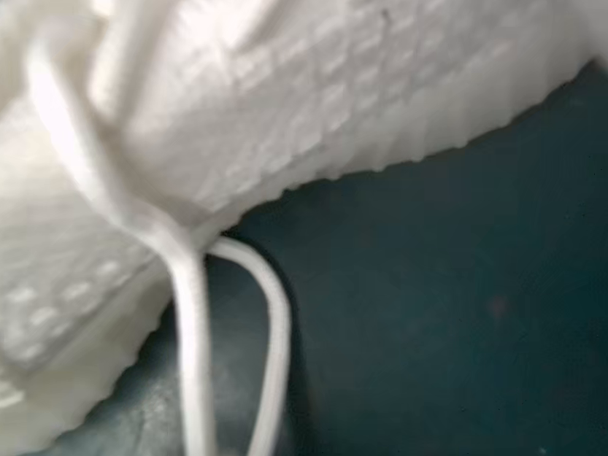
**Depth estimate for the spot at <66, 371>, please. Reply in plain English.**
Around 0.094 m.

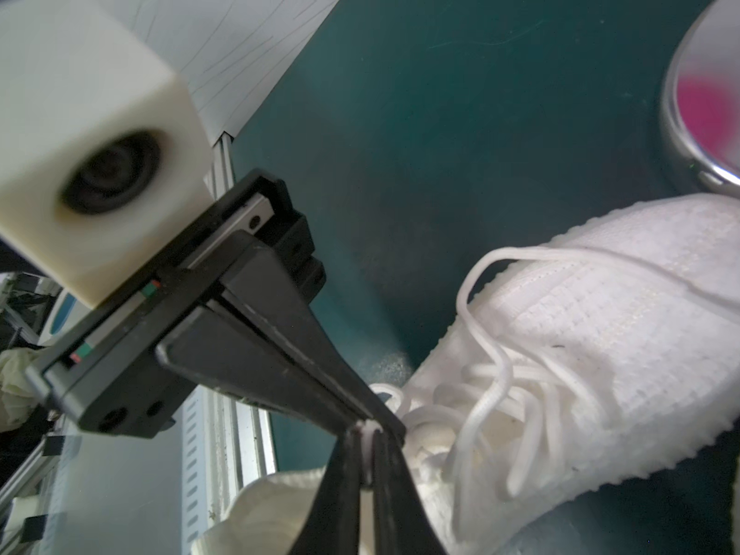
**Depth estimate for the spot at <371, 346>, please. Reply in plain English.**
Around 0.233 m.

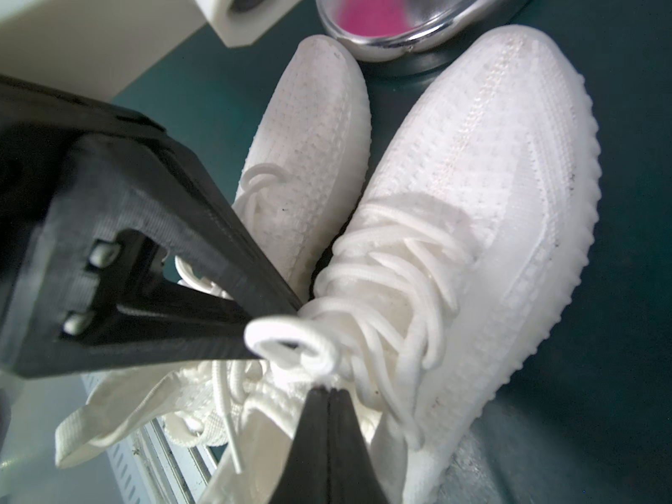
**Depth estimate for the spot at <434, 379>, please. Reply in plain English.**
Around 0.112 m.

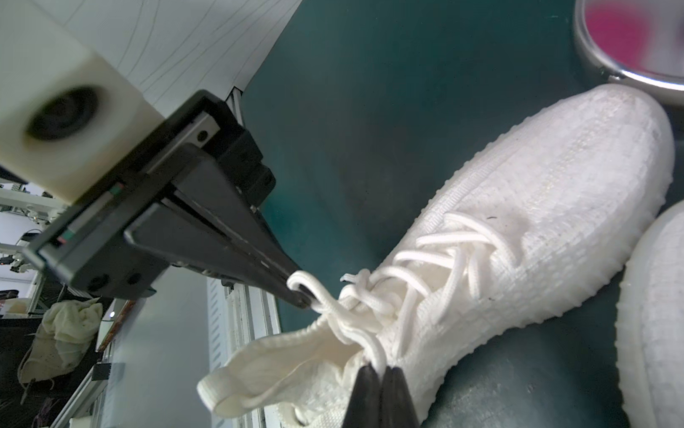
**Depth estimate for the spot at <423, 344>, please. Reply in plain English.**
Around 0.113 m.

